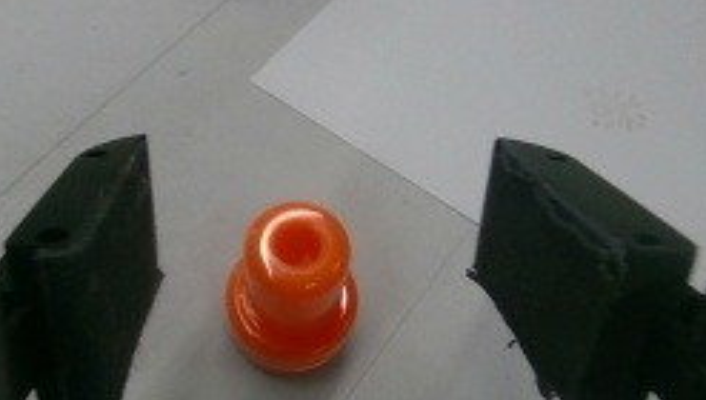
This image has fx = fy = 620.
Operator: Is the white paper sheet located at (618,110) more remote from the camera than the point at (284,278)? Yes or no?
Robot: yes
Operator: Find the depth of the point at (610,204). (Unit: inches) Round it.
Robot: approximately 4 in
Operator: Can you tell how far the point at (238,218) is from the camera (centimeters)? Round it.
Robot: approximately 14 cm
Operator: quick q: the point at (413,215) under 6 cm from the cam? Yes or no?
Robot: no
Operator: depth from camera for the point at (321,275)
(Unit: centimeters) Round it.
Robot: approximately 10 cm
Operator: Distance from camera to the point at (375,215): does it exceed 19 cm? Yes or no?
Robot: no
